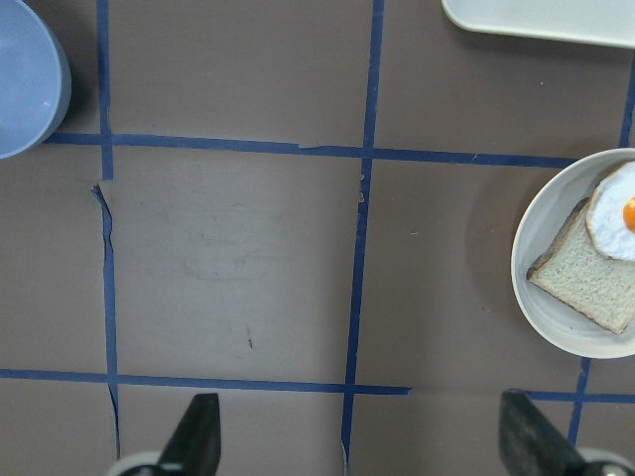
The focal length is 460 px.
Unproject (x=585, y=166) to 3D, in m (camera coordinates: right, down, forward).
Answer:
(0.239, -0.066, 0.413)

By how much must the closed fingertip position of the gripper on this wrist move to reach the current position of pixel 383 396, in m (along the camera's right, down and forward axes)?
(0.053, 0.104, 0.315)

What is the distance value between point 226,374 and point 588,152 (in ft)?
1.355

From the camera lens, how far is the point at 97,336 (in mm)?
456

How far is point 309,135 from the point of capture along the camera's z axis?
42.4 centimetres

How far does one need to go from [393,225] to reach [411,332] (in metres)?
0.111

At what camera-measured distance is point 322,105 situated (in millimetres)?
420

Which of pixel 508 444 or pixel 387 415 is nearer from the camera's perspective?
pixel 508 444

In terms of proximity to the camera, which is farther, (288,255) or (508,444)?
(288,255)

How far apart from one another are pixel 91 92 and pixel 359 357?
1.167ft

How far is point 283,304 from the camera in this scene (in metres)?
0.454

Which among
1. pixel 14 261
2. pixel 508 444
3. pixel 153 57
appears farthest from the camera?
pixel 14 261

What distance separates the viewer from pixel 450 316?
0.461 metres

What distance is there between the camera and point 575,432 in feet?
1.601

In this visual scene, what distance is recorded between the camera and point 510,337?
1.531ft

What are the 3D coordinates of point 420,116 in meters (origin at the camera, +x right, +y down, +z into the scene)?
(0.092, -0.114, 0.423)

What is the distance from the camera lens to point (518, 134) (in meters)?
0.429

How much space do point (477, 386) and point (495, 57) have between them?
0.322m

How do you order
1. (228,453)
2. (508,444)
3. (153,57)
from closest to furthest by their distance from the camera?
(508,444)
(153,57)
(228,453)

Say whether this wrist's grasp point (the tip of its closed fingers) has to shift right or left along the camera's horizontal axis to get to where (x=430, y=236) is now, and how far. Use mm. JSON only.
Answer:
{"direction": "right", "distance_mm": 94}

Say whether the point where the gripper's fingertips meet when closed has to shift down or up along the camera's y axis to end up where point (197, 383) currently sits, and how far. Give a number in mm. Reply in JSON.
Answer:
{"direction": "down", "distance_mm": 89}

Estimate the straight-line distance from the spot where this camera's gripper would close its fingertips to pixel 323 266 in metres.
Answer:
0.290

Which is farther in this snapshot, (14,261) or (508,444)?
(14,261)

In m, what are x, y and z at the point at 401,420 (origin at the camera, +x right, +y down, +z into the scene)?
(0.085, 0.189, 0.481)

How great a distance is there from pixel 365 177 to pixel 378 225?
4.8 cm

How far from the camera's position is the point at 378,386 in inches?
18.62

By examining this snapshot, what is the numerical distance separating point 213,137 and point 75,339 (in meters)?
0.244
